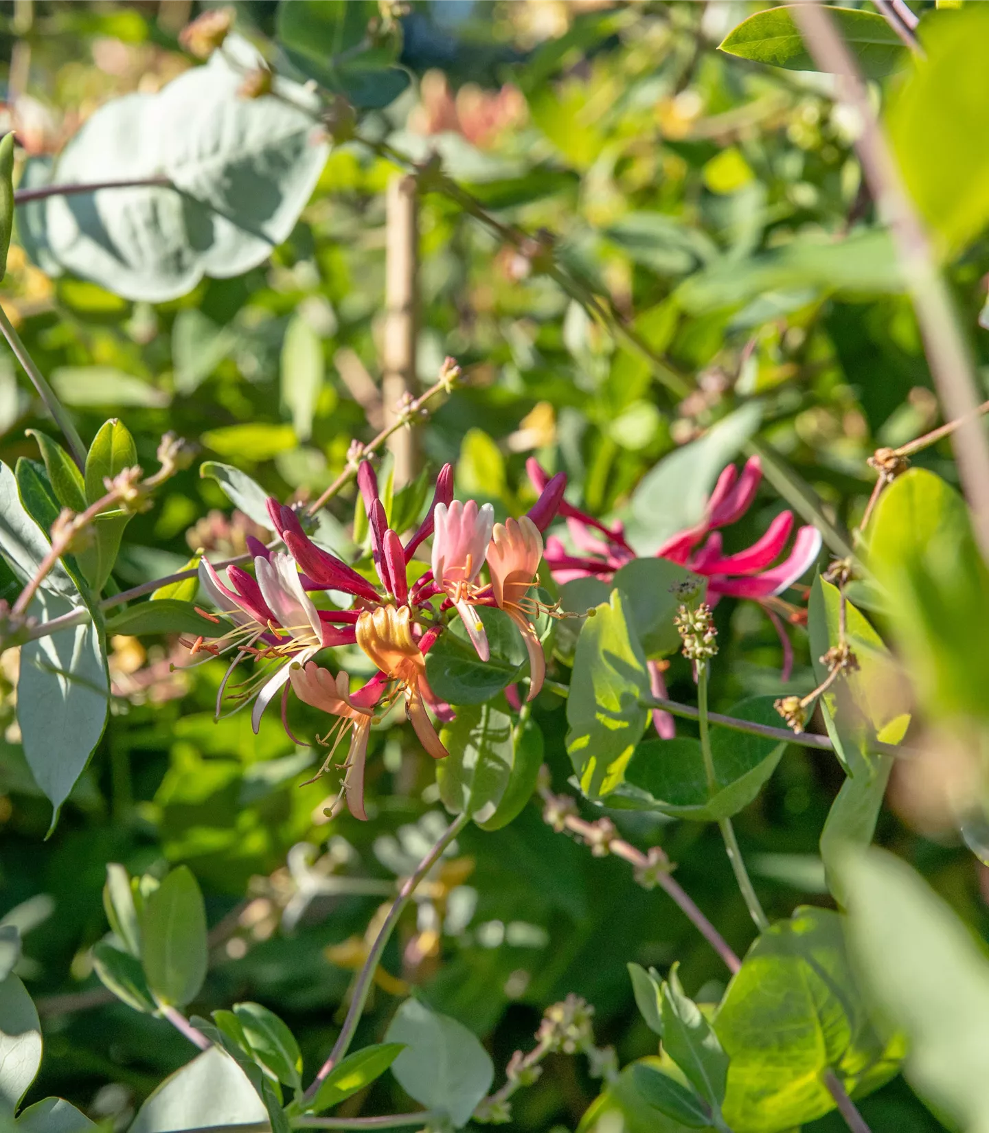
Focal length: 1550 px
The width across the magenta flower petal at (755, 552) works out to 0.005m.
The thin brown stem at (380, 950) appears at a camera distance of 0.287m.
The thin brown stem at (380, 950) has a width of 0.002m.
